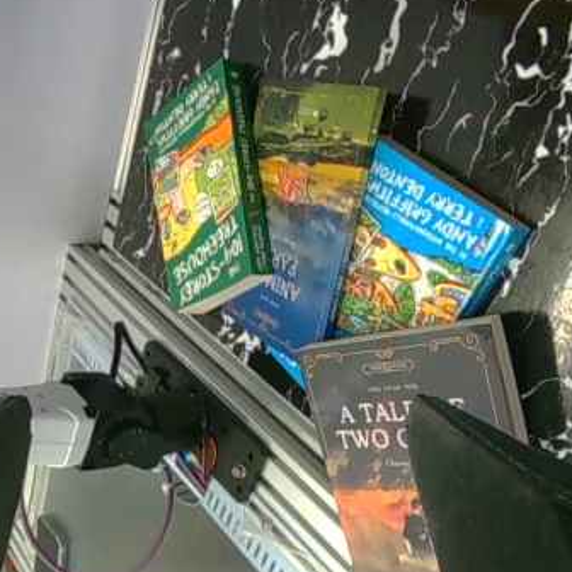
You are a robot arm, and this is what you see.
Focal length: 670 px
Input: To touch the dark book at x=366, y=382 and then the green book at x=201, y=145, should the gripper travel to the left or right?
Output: left
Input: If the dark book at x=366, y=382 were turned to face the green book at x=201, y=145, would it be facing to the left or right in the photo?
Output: left
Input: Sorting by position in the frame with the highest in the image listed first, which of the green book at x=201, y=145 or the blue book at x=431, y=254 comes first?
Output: the green book
